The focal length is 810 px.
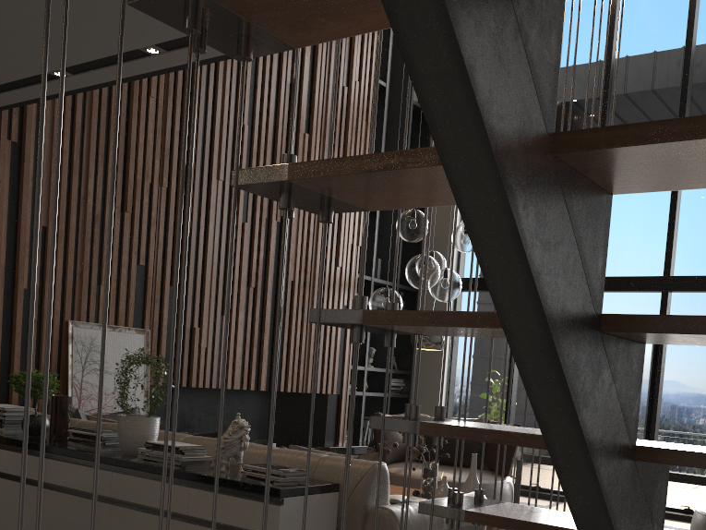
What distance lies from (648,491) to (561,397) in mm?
472

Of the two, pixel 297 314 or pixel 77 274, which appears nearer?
pixel 77 274

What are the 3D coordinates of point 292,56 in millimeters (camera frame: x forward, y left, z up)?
(8214, 561, 1917)

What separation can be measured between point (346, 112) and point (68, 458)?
17.9 ft

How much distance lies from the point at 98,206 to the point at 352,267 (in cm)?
311

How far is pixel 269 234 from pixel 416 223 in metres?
2.32

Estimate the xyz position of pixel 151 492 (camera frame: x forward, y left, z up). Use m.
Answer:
(3.83, 0.98, -1.09)

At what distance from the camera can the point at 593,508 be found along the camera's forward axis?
1.37 m

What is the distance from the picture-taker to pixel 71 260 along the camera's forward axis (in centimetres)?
618

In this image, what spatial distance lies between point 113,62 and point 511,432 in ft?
11.1

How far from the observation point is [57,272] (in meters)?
6.09

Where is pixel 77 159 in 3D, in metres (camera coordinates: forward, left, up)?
(6.28, 2.00, 0.74)

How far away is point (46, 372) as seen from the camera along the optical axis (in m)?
1.18

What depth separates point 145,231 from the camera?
22.1 ft

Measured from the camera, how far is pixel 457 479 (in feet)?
22.4

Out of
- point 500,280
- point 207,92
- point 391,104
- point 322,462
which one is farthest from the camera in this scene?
point 391,104

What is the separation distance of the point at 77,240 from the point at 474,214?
5.62 m

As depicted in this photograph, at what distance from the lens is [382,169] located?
1329 millimetres

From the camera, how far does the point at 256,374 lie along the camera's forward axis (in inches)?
301

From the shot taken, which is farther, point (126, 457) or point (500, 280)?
point (126, 457)

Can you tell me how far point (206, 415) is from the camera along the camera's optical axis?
7729 mm

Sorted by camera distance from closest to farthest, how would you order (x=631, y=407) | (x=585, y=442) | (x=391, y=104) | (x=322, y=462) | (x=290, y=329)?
(x=585, y=442)
(x=631, y=407)
(x=322, y=462)
(x=290, y=329)
(x=391, y=104)

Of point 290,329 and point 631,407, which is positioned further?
point 290,329
